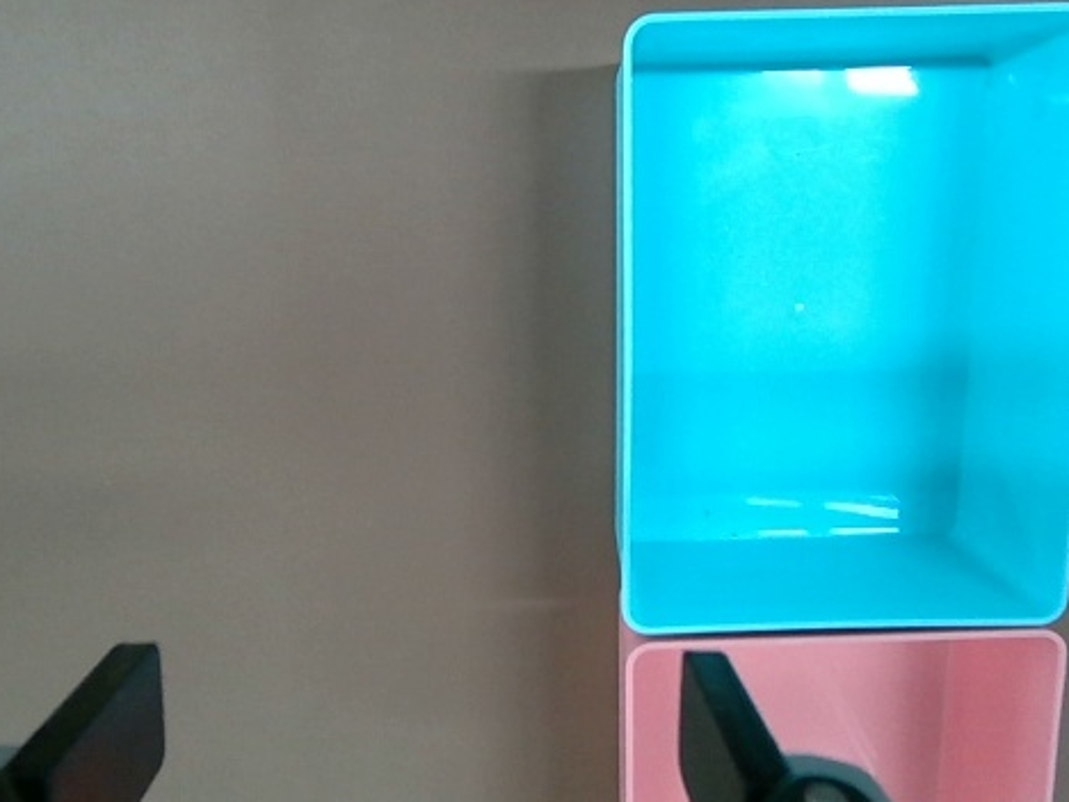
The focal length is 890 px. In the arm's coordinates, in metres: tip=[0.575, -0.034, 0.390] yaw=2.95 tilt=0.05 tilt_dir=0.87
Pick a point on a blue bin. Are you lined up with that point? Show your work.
Blue bin: pixel (624, 300)
Going straight down, the gripper lands at: (479, 344)
Gap right in the image ~ 0.077 m
Gap up in the image ~ 0.036 m
Image right, in the arm's axes = (cos(yaw), sin(yaw)) = (cos(2.95), sin(2.95)) = (-0.982, 0.190)
Image up, in the arm's axes = (-sin(yaw), cos(yaw)) = (-0.190, -0.982)
Move = gap right * image right + gap up * image up = 0.077 * (-0.982, 0.190) + 0.036 * (-0.190, -0.982) = (-0.082, -0.021) m
New position = tip + move = (0.575, -0.034) + (-0.082, -0.021) = (0.493, -0.055) m
Distance to move = sqrt((-0.082)**2 + (-0.021)**2) = 0.085 m
Lined up (within 0.02 m)? 0.085 >= 0.02, so no
